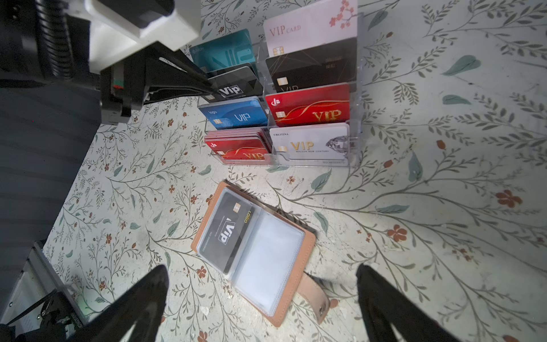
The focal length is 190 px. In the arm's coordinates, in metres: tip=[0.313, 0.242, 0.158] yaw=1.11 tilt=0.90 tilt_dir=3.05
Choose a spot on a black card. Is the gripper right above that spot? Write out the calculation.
Black card: pixel (239, 84)
Spot straight below the gripper: (314, 256)
Offset right in the picture ≈ -0.056 m
Offset up in the picture ≈ 0.183 m
Picture right, in the arm's axes = (cos(yaw), sin(yaw)) = (cos(1.11), sin(1.11)) = (0.445, 0.896)
Picture up, in the arm's axes = (-sin(yaw), cos(yaw)) = (-0.896, 0.445)
Move = offset right * picture right + offset up * picture up = -0.056 * (0.445, 0.896) + 0.183 * (-0.896, 0.445) = (-0.189, 0.031) m
Goal = tip + move = (0.313, 0.242) + (-0.189, 0.031) = (0.124, 0.273) m
Distance to move = sqrt((-0.189)^2 + 0.031^2) = 0.192 m
Lined up (within 0.02 m)? 0.192 >= 0.02, so no
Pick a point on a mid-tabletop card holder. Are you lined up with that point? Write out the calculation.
Mid-tabletop card holder: pixel (266, 254)
Spot straight below the gripper: (314, 256)
Offset right in the picture ≈ -0.056 m
Offset up in the picture ≈ 0.002 m
Picture right, in the arm's axes = (cos(yaw), sin(yaw)) = (cos(1.11), sin(1.11)) = (0.445, 0.896)
Picture up, in the arm's axes = (-sin(yaw), cos(yaw)) = (-0.896, 0.445)
Move = offset right * picture right + offset up * picture up = -0.056 * (0.445, 0.896) + 0.002 * (-0.896, 0.445) = (-0.027, -0.049) m
Goal = tip + move = (0.313, 0.242) + (-0.027, -0.049) = (0.286, 0.193) m
Distance to move = sqrt((-0.027)^2 + (-0.049)^2) = 0.056 m
Lined up (within 0.02 m)? 0.056 >= 0.02, so no
